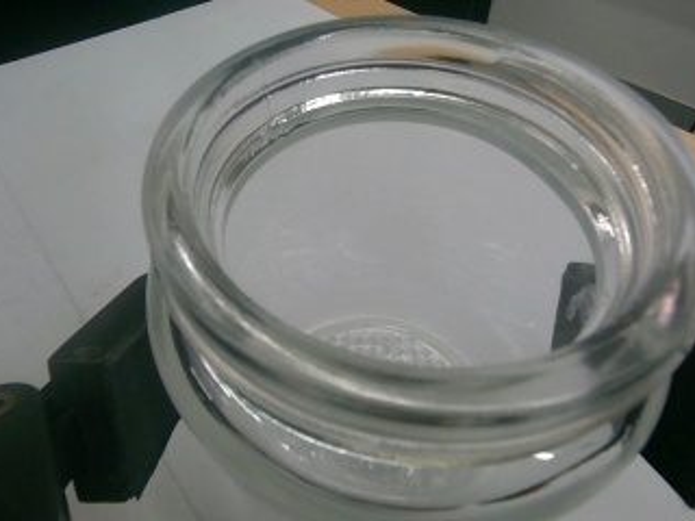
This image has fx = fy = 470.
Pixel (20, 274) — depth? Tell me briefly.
23.0 centimeters or so.
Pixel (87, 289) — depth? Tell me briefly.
22.4 centimeters or so.
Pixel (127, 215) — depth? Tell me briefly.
25.6 centimeters or so.
